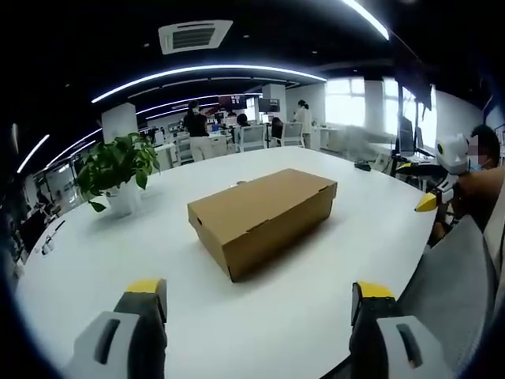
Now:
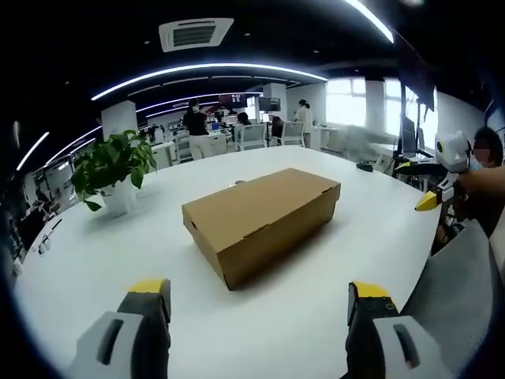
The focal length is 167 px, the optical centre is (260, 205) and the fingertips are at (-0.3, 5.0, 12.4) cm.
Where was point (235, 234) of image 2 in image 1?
[240, 227]
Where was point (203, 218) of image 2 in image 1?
[208, 215]
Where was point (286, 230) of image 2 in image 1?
[285, 225]
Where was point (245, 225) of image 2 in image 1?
[247, 220]
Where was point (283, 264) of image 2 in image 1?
[283, 258]
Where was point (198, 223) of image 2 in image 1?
[203, 220]
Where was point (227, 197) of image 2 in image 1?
[229, 196]
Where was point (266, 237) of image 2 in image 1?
[266, 232]
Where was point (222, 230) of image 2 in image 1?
[228, 224]
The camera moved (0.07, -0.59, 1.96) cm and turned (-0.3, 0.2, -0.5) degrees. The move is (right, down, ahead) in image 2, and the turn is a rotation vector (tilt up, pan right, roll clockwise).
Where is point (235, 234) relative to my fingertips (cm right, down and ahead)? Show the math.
In image 1: (240, 227)
Lens distortion: small
With the camera's turn undone = (240, 227) rotated by (0.3, -0.2, 0.5) degrees = (239, 226)
Shift in y = 226 - 234 = -8 px, too small to triangulate
Estimated depth ≈ 21.3 cm
Right of the camera = (x - centre x) · depth / focal length = (235 - 260) · 21.3 / 167 = -3.2 cm
Down from the camera = (y - centre y) · depth / focal length = (234 - 205) · 21.3 / 167 = 3.7 cm
From the fingertips = (right, down, depth) - fingertips = (-3.2, 3.7, 21.3) - (-0.3, 5.0, 12.4) = (-2.9, -1.3, 8.9) cm
Would the fingertips close on that exact spot? no
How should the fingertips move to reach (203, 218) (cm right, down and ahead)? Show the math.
In image 1: (208, 215)
Lens distortion: small
With the camera's turn undone = (208, 215) rotated by (0.3, -0.2, 0.5) degrees = (207, 214)
Shift in x = 207 - 203 = 4 px, too small to triangulate
Estimated depth ≈ 24.8 cm
Right of the camera ≈ -8.9 cm
Down from the camera ≈ 1.9 cm
From the fingertips = (right, down, depth) - fingertips = (-8.9, 1.9, 24.8) - (-0.3, 5.0, 12.4) = (-8.6, -3.1, 12.4) cm
Would the fingertips close on that exact spot? no
